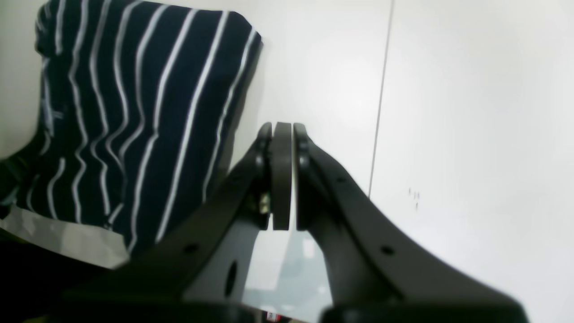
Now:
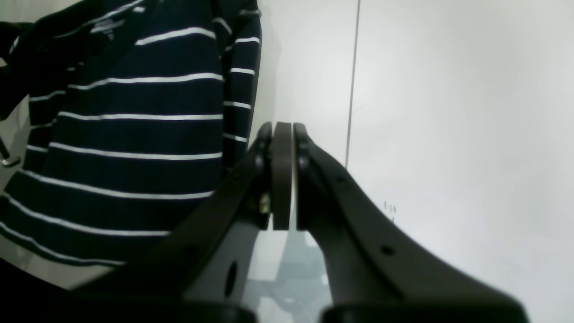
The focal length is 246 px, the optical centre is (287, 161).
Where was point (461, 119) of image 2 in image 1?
[479, 117]
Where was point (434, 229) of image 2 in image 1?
[453, 216]
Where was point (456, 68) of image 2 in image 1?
[475, 72]
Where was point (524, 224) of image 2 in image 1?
[536, 213]
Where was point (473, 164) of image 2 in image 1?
[489, 158]
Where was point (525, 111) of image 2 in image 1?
[537, 112]
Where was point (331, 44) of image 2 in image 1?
[363, 48]
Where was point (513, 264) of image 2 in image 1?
[526, 250]
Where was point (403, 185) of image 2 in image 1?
[425, 175]
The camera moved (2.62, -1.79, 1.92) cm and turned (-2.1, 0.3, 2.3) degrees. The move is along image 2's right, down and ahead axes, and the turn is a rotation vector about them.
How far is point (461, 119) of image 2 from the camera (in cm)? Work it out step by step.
Match in image 1: (479, 117)
Lens distortion: small
With the camera's turn undone = (479, 117) rotated by (2.1, -0.3, -2.3) degrees = (476, 100)
Disparity in y = 100 − 119 = -19 px
Pixels from centre = 100 − 161 = -61 px
Depth = (focal length × move down − pixels from centre × move ahead) ÷ disparity = (246 × (-1.79) − (-61) × 1.92) ÷ (-19) = (-440.34 − (-117.12)) ÷ (-19) = -323.22 ÷ (-19) = 17.0 cm
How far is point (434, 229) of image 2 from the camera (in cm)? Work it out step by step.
Match in image 1: (453, 216)
Lens distortion: small
With the camera's turn undone = (453, 216) rotated by (2.1, -0.3, -2.3) degrees = (452, 200)
Disparity in y = 200 − 229 = -29 px
Pixels from centre = 200 − 161 = 39 px
Depth = (focal length × move down − pixels from centre × move ahead) ÷ disparity = (246 × (-1.79) − 39 × 1.92) ÷ (-29) = (-440.34 − 74.88) ÷ (-29) = -515.22 ÷ (-29) = 17.8 cm
